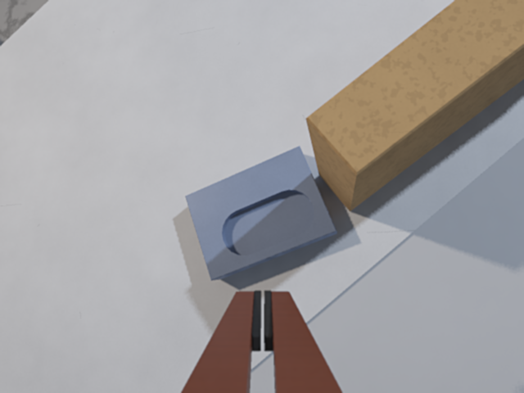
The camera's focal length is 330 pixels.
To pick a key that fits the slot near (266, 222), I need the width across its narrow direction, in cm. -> 2.8
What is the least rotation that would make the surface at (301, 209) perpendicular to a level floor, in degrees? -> 90
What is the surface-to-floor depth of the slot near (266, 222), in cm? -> 0.6
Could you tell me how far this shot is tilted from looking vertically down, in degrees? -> 18
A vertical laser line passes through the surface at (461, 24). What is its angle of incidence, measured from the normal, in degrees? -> 0
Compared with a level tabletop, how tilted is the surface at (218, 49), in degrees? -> 0
